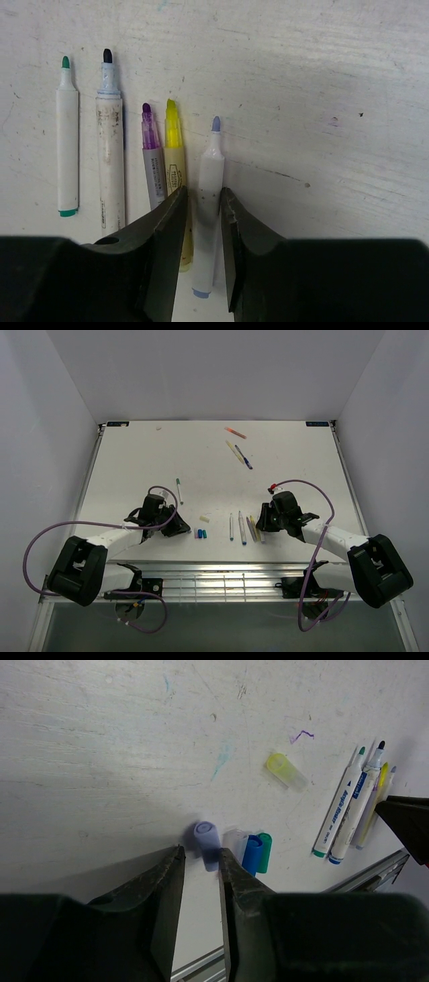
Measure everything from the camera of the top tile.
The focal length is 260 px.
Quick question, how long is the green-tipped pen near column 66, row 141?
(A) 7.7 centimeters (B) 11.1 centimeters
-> (B) 11.1 centimeters
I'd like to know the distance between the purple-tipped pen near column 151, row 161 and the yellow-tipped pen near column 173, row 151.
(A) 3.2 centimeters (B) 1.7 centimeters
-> (B) 1.7 centimeters
